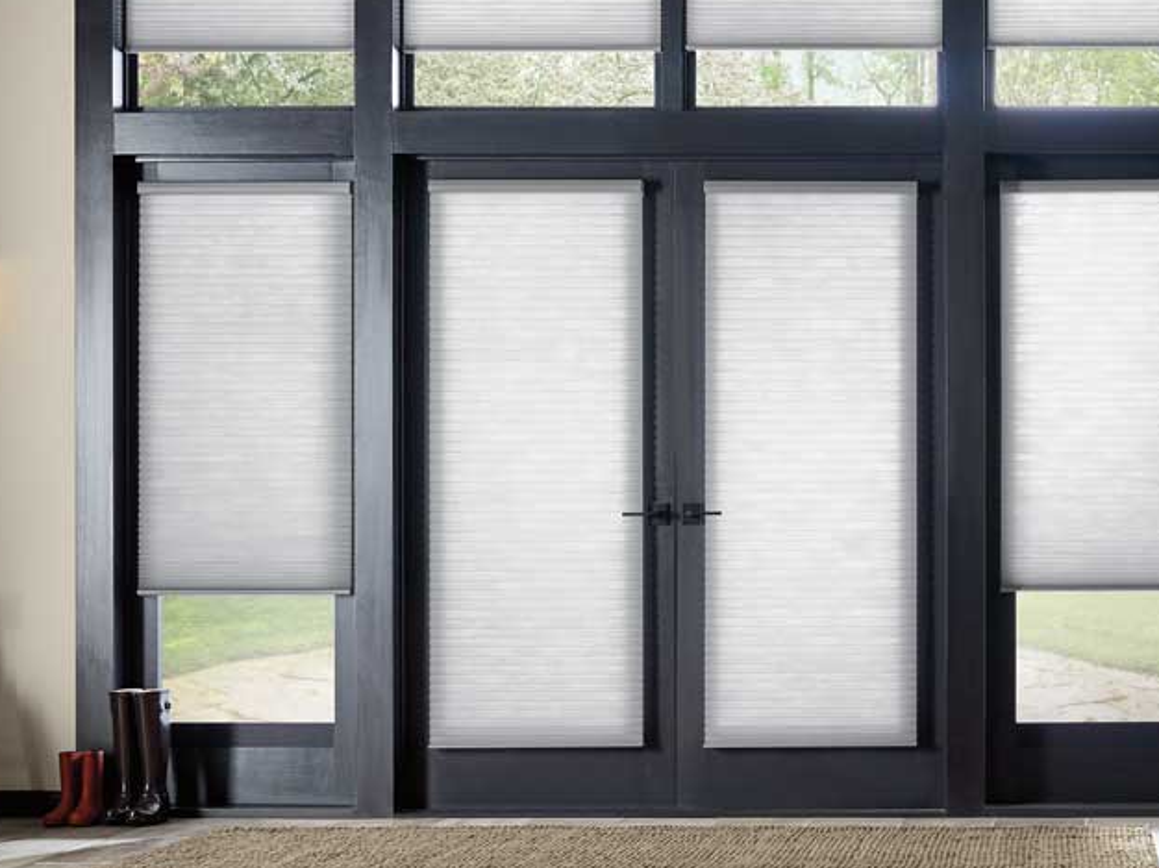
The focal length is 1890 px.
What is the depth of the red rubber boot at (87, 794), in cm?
621.1
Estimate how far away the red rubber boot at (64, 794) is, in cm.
621.5
